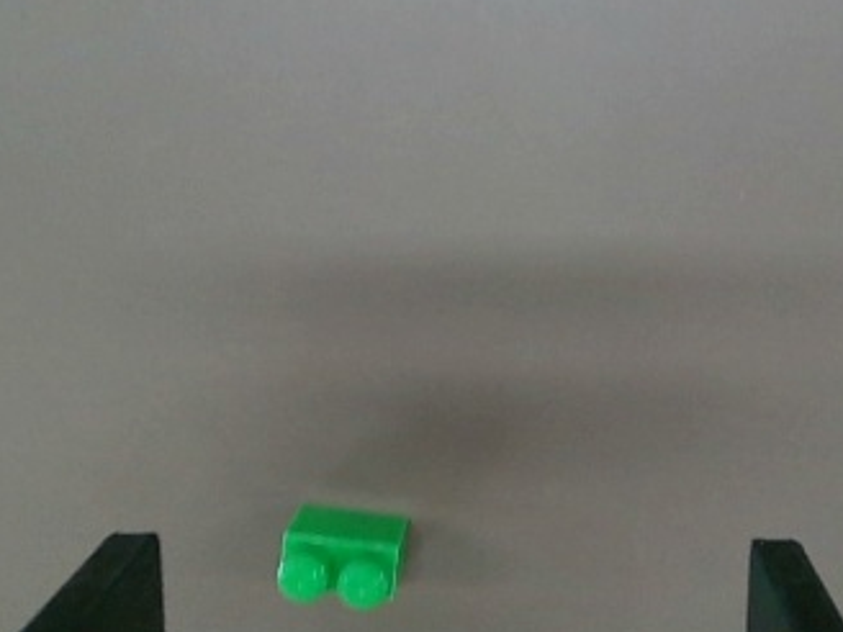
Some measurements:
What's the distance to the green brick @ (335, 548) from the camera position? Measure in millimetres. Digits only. 532
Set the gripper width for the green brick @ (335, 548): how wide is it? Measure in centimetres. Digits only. 4.4
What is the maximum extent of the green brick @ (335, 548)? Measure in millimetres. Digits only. 62
